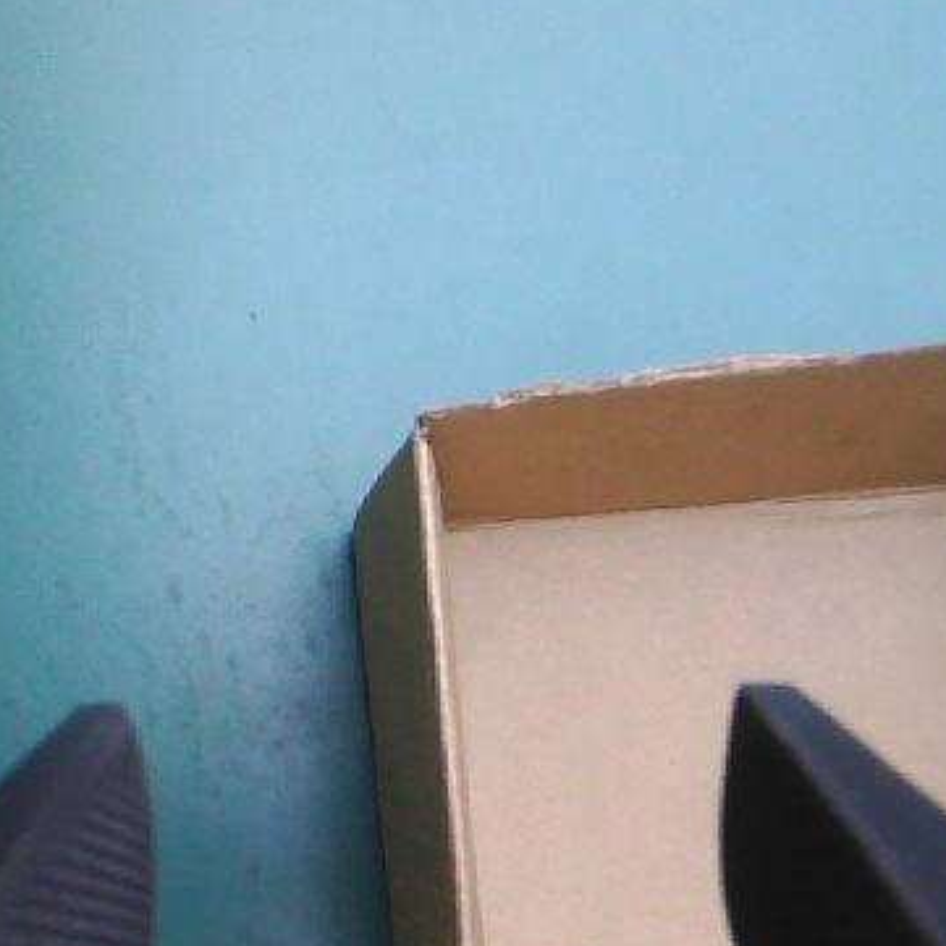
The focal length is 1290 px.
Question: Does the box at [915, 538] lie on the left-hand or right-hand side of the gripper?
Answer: Right

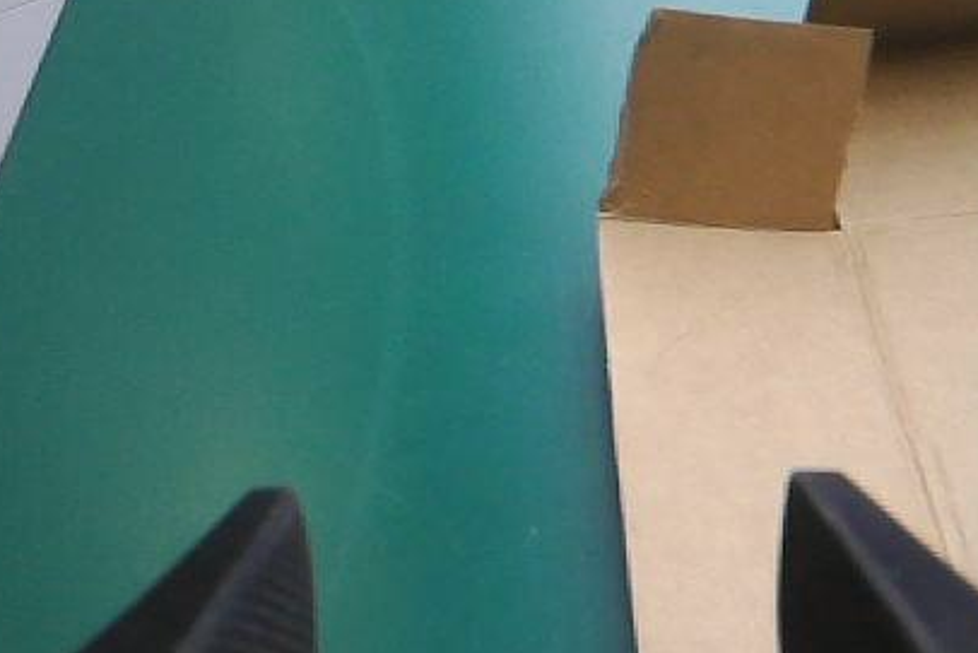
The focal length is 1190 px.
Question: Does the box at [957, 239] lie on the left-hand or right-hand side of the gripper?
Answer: Right

